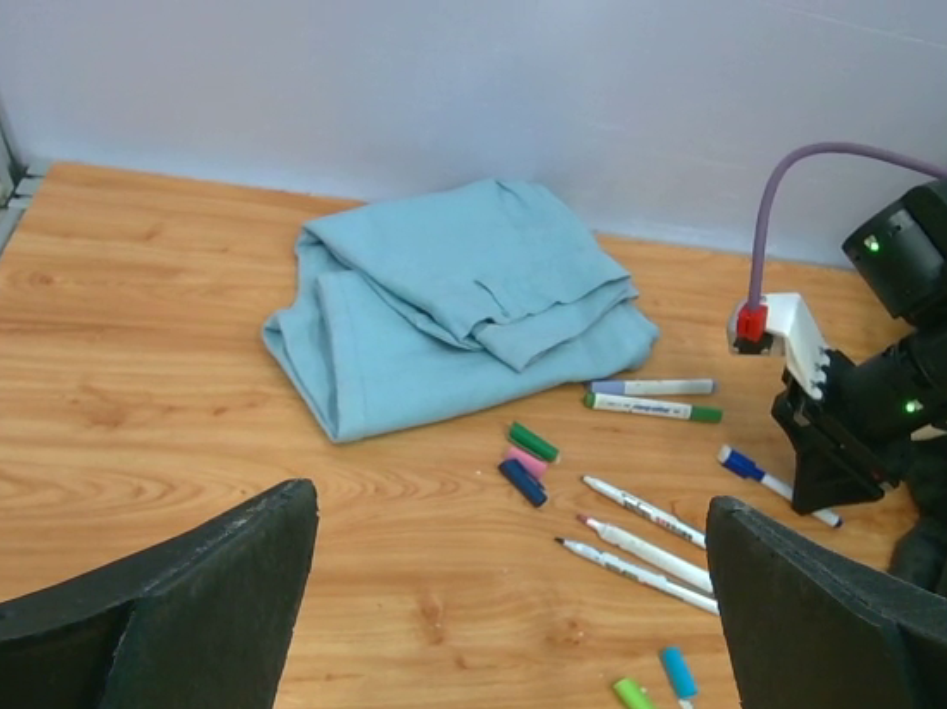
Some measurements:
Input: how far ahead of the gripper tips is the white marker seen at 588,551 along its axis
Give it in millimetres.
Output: About 148 millimetres.
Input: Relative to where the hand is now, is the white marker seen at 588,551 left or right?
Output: Right.
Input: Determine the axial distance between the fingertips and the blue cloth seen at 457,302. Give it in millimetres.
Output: About 333 millimetres.
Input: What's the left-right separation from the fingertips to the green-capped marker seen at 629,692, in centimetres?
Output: 7.1 centimetres right.
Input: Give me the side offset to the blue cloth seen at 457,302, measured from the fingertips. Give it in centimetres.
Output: 5.0 centimetres left.
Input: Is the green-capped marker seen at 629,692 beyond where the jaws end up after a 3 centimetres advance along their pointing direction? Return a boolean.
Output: True
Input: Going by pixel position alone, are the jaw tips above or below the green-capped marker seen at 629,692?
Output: Above.
